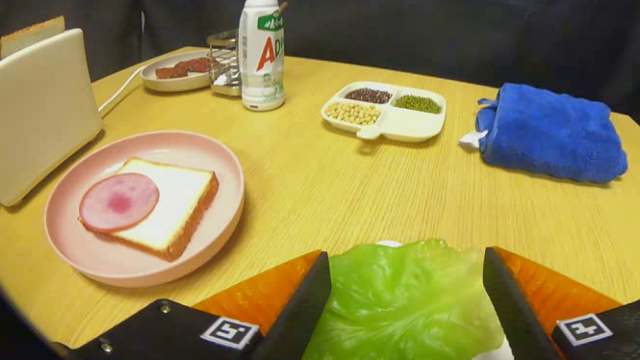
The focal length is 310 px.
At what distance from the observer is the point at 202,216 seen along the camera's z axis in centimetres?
26.0

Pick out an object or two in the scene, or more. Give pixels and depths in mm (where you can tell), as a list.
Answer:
- wooden table (383, 196): 289 mm
- small metal cup (225, 61): 460 mm
- green lettuce leaf (396, 322): 133 mm
- cream toaster (32, 115)
- folded blue cloth (550, 133): 266 mm
- white drink bottle (261, 47): 386 mm

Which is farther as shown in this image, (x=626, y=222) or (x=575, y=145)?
(x=575, y=145)

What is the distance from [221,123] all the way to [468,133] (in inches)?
13.58

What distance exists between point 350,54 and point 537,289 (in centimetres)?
68.7

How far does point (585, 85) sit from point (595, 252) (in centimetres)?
56.5

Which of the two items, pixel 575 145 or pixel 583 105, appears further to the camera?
pixel 583 105

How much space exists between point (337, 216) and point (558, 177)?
25.7cm

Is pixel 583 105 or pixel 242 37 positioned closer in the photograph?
pixel 583 105

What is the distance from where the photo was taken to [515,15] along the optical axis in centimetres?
45.6

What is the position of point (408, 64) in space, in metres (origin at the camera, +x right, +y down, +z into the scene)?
(0.190, -0.296, 0.626)

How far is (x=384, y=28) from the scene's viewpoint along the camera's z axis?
0.593m

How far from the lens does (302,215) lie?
0.902ft

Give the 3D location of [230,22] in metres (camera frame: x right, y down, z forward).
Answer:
(-0.277, -0.459, 0.719)

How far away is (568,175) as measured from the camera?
27.0cm

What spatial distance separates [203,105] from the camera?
1.571 feet

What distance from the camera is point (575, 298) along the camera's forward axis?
7.5cm

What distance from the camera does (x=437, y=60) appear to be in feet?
1.945
